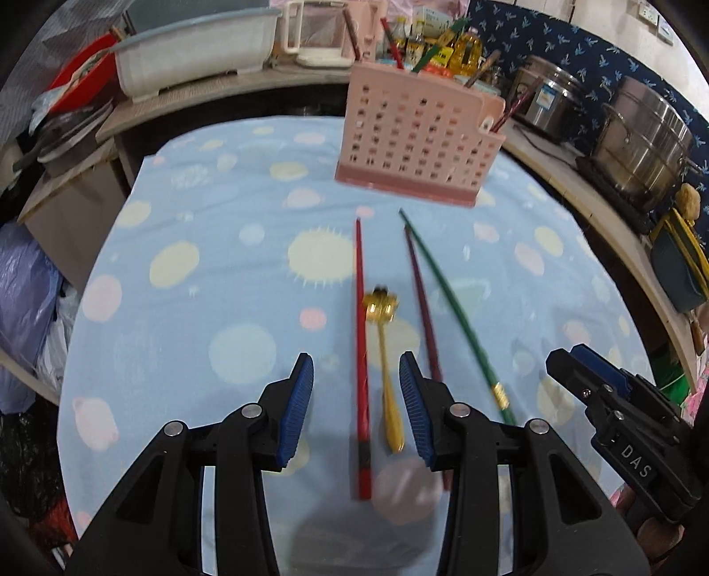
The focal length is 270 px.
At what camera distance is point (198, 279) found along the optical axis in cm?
20.1

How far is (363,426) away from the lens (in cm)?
15.4

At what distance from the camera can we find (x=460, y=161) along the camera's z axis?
27.4 cm

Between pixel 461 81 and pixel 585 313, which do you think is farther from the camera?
pixel 461 81

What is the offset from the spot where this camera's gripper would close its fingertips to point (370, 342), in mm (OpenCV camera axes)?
(11, 5, 63)

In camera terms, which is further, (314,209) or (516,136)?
(516,136)

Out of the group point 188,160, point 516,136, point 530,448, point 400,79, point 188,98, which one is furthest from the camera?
point 516,136

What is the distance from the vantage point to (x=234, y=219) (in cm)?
24.8

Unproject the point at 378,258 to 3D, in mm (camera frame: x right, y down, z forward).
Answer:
(21, -27, 243)

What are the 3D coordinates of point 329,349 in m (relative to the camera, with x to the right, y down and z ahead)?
(-0.018, 0.043, 0.186)

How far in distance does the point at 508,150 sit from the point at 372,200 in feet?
1.462

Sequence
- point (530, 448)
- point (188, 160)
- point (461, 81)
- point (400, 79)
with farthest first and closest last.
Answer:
point (461, 81)
point (188, 160)
point (400, 79)
point (530, 448)

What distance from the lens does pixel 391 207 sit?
0.292 m

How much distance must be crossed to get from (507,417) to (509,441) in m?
0.129

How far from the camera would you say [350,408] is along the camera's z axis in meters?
0.163

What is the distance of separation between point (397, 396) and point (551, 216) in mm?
404

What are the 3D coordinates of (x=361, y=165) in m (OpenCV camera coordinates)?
(0.008, -0.140, 0.291)

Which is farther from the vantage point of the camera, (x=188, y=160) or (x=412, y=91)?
(x=188, y=160)

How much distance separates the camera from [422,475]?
0.140 m

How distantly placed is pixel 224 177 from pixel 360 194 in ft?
0.557

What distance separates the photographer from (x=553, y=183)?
1.373 ft

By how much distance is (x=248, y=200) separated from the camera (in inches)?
10.52

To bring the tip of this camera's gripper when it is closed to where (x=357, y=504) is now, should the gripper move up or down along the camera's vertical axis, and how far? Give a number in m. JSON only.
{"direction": "down", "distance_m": 0.095}

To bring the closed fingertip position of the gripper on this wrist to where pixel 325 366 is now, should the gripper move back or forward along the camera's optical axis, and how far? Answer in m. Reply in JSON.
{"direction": "forward", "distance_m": 0.048}

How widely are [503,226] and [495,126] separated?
13.1cm

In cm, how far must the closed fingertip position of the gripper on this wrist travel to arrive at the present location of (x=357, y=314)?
7.5

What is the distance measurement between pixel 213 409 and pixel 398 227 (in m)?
0.232
